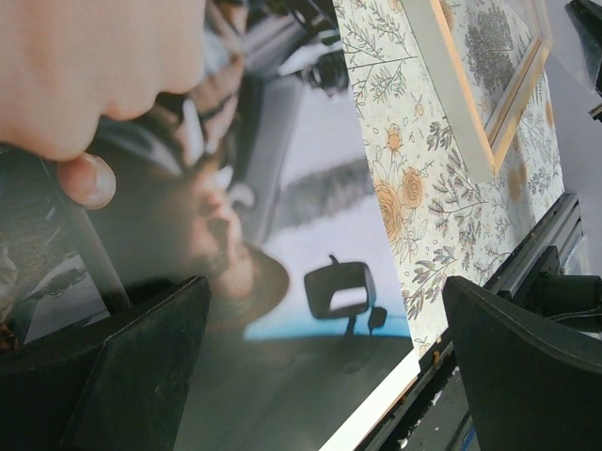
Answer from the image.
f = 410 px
closer: the point at (36,310) or the point at (169,29) = the point at (36,310)
the point at (241,416) distance from viewpoint = 170 millimeters
the point at (372,275) observed depth = 236 millimeters
more remote of the point at (27,192) and the point at (370,348) = the point at (370,348)
the point at (36,310)–the point at (372,275) distance = 164 millimeters
